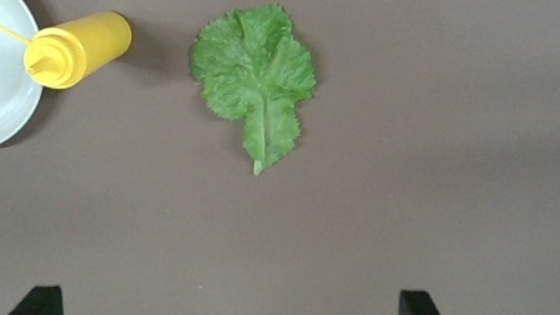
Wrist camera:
I'd like to know the width of the green lettuce leaf located at (x=251, y=67). (in cm) -> 10.9 cm
